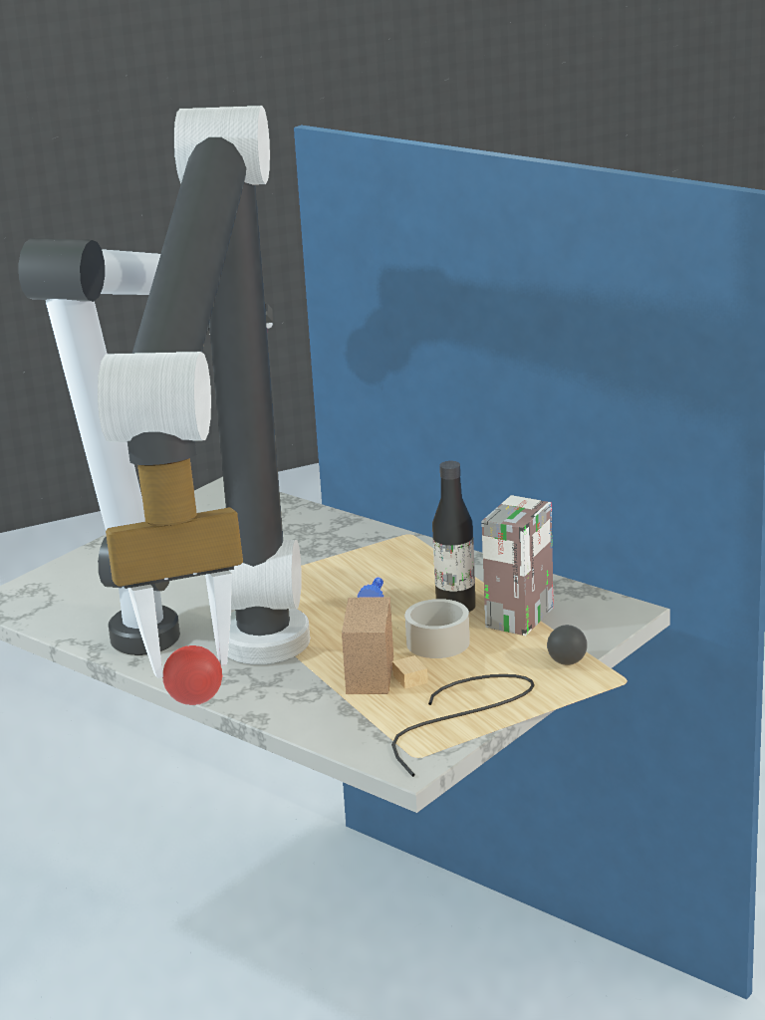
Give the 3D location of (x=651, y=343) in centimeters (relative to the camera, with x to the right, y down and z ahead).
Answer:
(42.3, -26.2, 294.7)

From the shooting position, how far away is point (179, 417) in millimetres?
2080

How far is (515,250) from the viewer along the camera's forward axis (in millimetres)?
3056

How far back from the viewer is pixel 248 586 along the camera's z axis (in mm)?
2654

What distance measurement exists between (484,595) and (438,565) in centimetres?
8.9

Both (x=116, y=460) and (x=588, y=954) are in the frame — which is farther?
(x=588, y=954)

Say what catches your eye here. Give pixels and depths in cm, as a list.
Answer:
- box [517,565]: 268.4 cm

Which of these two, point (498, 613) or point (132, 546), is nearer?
point (132, 546)

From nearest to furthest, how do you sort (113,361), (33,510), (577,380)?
(113,361) < (577,380) < (33,510)

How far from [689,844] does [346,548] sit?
830 millimetres

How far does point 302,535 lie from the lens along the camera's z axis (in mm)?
3082

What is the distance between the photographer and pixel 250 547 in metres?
2.64

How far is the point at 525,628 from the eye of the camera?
8.927 ft

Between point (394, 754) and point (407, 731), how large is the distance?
0.06 m

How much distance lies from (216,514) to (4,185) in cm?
301.9

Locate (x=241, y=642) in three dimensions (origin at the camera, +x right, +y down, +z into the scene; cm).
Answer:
(-20.2, 19.0, 268.4)

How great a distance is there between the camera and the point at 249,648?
2.68 m

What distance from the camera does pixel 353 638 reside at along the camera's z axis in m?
2.56
